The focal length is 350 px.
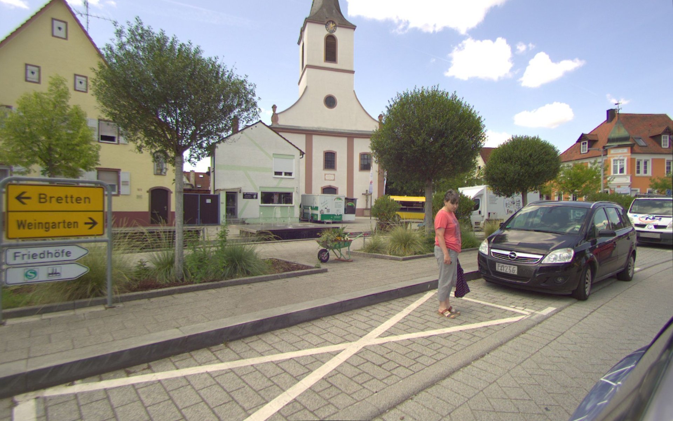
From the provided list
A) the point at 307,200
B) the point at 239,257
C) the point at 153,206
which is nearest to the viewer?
the point at 239,257

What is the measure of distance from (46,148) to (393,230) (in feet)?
44.1

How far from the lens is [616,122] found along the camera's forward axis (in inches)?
1686

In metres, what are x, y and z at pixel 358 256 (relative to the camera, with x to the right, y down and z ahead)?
(0.68, 1.24, 9.02)

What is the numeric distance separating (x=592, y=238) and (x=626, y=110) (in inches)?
2028

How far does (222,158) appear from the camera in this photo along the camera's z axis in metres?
27.3

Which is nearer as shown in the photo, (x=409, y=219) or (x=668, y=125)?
(x=409, y=219)

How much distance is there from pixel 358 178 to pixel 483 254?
42.9 meters

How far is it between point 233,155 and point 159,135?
73.1 ft

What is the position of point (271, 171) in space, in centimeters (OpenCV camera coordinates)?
(-509, -284, 2902)

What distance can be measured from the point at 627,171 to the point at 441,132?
42.0 m

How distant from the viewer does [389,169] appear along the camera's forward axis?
33.9 ft

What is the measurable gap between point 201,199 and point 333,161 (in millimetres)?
25737

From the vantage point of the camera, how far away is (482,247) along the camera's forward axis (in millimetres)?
6542

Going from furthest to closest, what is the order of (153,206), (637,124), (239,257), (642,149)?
(637,124)
(642,149)
(153,206)
(239,257)

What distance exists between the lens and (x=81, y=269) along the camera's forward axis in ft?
13.5

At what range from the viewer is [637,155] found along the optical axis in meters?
39.2

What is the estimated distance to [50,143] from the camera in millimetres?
13369

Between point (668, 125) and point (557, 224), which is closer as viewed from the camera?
point (557, 224)

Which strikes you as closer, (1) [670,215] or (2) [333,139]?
(1) [670,215]

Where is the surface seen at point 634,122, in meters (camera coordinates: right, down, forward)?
(36.84, -9.85, 42.40)

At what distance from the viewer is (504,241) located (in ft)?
20.2

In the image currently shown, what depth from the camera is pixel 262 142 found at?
1131 inches
